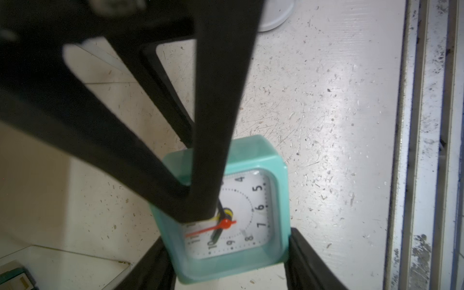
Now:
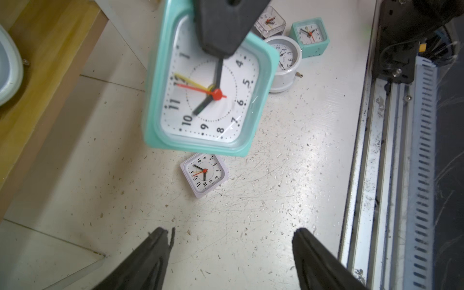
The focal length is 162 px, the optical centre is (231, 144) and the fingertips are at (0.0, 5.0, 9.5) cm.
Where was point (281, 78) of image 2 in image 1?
[274, 3]
